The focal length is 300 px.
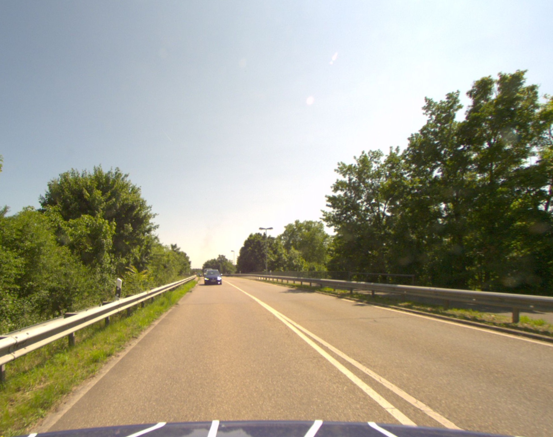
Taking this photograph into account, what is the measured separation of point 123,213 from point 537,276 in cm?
1755

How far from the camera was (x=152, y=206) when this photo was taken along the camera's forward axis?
1524 cm

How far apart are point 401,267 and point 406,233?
7.00 ft

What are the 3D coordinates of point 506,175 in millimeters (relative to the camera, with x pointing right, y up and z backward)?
(9794, 1645, -16235)

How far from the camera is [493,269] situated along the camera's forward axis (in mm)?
15802

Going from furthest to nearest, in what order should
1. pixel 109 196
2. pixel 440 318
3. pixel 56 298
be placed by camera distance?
1. pixel 109 196
2. pixel 440 318
3. pixel 56 298

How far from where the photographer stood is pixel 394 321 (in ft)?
32.3

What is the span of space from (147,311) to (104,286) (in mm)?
2078

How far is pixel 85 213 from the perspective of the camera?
527 inches

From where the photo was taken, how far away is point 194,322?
8.76 m

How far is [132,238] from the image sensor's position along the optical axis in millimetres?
14973

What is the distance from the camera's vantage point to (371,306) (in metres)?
12.4

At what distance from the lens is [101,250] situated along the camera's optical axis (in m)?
10.7

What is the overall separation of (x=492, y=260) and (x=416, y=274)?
16.4ft

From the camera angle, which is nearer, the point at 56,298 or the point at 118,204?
the point at 56,298

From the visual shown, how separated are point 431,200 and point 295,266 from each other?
43898 mm

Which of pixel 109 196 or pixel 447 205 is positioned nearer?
pixel 109 196

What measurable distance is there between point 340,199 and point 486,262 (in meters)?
12.4

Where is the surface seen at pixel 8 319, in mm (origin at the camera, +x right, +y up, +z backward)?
(-4971, -1799, -4595)

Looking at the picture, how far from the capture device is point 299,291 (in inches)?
821

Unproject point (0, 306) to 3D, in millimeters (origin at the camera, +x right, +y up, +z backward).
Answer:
(-5165, -1569, -4636)

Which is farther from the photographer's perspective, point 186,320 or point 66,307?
point 186,320

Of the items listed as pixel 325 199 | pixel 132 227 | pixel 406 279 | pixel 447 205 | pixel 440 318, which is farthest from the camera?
pixel 325 199
